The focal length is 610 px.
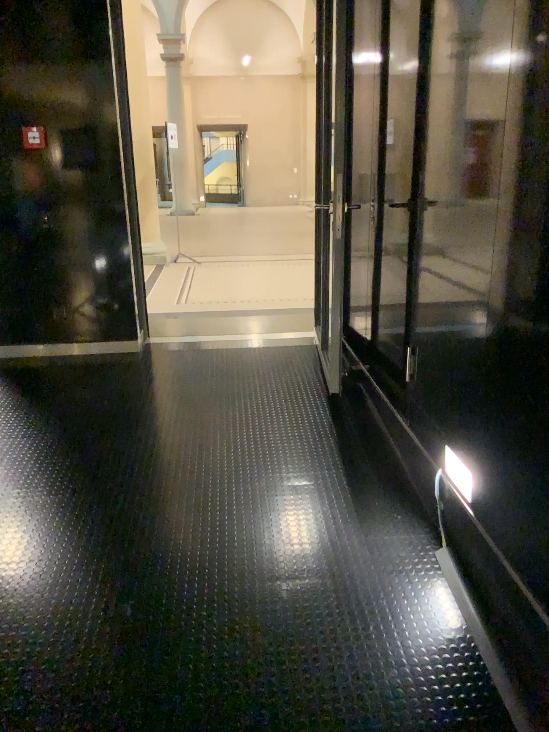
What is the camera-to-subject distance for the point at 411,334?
2.68m

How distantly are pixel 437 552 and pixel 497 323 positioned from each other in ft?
3.01

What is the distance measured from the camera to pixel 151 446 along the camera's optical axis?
308 centimetres

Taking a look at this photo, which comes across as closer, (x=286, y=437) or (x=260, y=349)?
(x=286, y=437)

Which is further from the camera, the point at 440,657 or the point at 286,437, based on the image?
the point at 286,437

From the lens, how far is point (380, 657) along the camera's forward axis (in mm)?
1829

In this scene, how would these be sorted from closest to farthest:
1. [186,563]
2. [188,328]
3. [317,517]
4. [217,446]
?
[186,563] → [317,517] → [217,446] → [188,328]

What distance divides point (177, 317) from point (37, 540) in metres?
2.79

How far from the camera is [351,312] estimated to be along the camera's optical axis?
408cm

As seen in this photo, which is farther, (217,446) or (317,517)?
(217,446)

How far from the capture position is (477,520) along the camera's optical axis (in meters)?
1.94

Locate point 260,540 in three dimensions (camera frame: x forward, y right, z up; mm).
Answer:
(2361, -51, -710)

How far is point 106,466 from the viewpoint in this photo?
2.91 metres

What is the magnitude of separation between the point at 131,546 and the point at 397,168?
2.56m

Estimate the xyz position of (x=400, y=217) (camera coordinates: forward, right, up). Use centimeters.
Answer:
(366, 77, 85)

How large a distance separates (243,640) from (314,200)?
8.86 ft

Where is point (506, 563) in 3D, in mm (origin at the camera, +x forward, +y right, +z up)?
(1837, 705, -622)

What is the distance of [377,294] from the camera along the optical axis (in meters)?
3.85

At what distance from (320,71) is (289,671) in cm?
318

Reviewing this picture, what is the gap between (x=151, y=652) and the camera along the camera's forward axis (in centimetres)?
185

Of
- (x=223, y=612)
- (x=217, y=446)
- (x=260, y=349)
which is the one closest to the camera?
(x=223, y=612)

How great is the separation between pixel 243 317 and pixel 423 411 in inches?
103

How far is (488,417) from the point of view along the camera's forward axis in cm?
201
